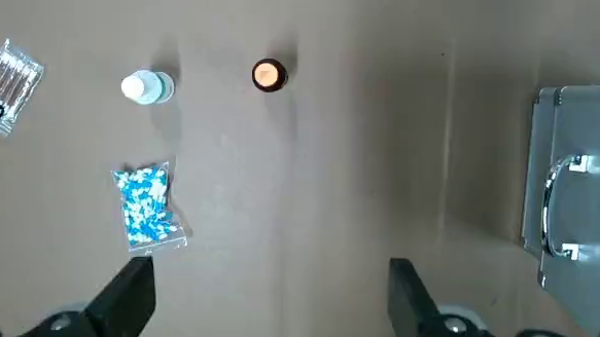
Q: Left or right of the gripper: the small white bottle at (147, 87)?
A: Left.
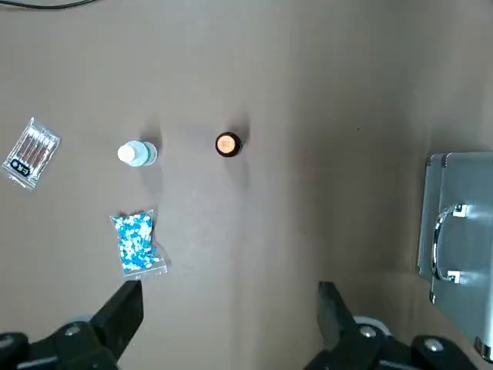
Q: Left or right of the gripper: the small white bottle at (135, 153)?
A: Left.
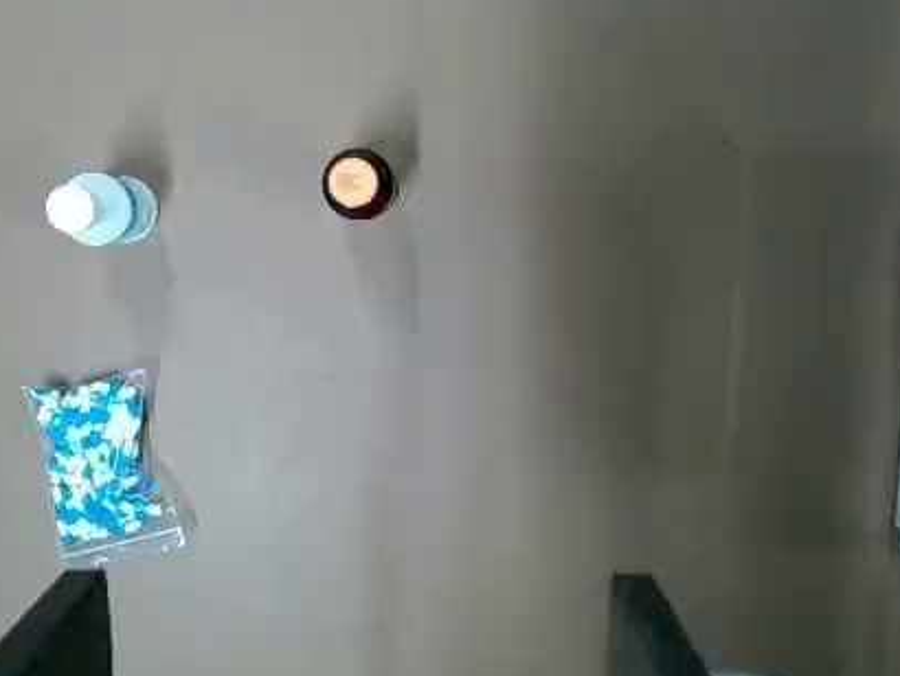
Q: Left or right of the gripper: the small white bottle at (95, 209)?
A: Left.
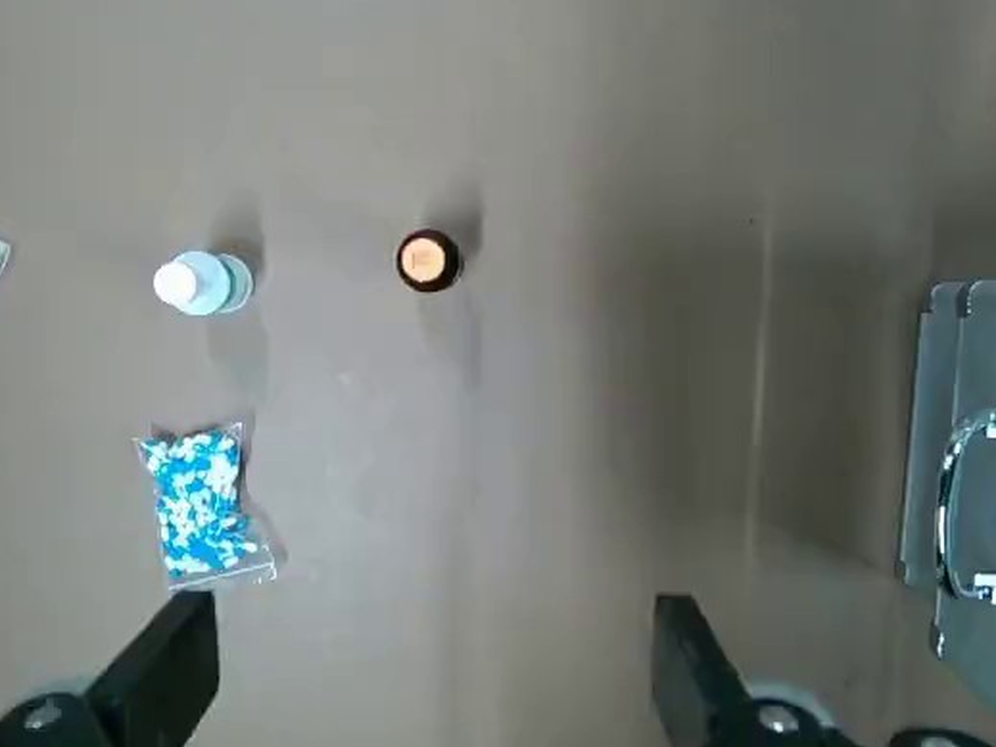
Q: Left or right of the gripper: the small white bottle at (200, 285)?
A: Left.
